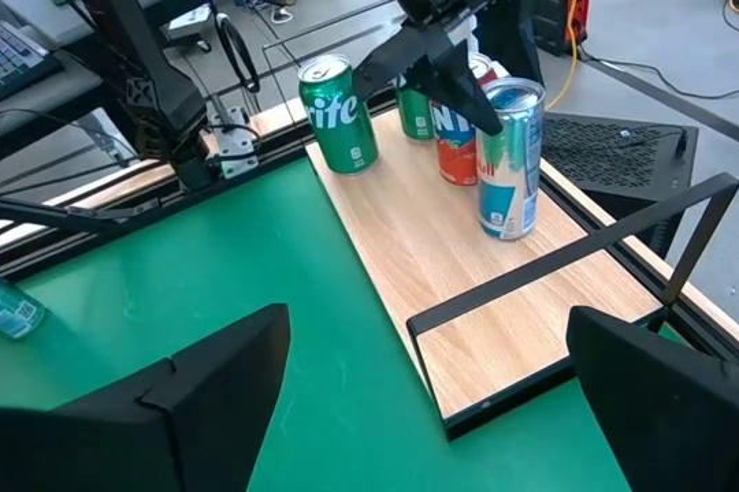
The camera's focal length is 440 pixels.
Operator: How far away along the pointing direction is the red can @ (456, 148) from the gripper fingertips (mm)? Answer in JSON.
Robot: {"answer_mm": 346}
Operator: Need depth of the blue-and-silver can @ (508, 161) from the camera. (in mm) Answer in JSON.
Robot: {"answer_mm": 352}
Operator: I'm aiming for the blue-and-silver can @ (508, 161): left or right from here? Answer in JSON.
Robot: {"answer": "right"}
